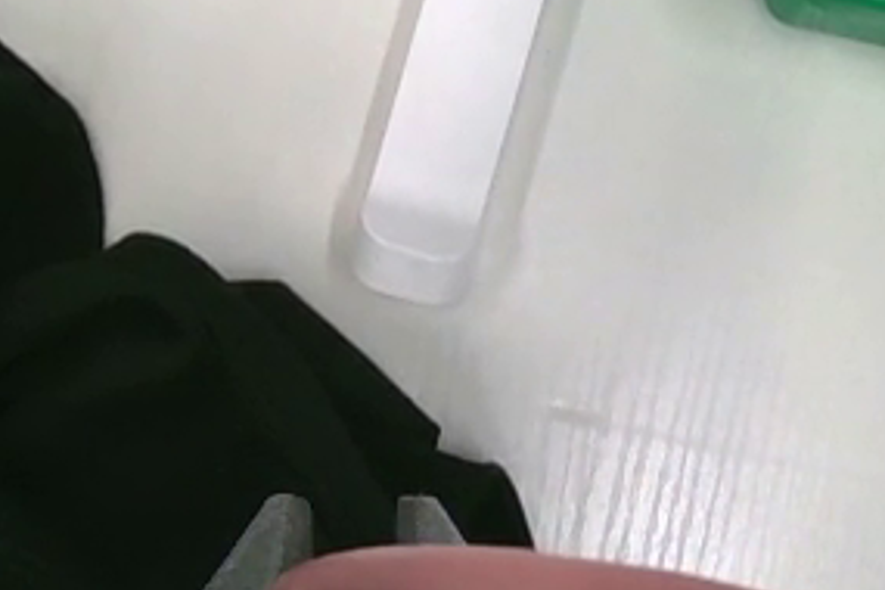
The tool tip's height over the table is 0.165 metres.
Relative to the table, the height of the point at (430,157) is 0.019 metres.
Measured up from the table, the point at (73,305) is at 0.056 metres.
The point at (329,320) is 0.000 metres above the table.
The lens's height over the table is 0.315 metres.
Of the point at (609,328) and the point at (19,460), the point at (609,328) is lower.
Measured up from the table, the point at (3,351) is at 0.055 metres.
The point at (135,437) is 0.058 metres above the table.
